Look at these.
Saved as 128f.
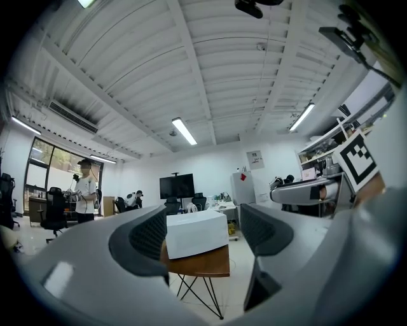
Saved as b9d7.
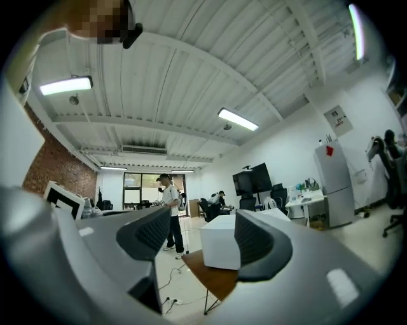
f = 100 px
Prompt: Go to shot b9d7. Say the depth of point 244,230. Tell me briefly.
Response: About 2.6 inches from the camera.

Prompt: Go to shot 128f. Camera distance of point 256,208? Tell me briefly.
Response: Maybe 2.6 inches.

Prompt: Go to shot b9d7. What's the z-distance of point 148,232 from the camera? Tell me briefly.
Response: It's roughly 2.0 inches from the lens.

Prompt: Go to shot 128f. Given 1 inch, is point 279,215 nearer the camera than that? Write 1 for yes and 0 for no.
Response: 0

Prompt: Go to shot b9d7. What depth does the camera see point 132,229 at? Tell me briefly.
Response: Looks like 1.6 inches.

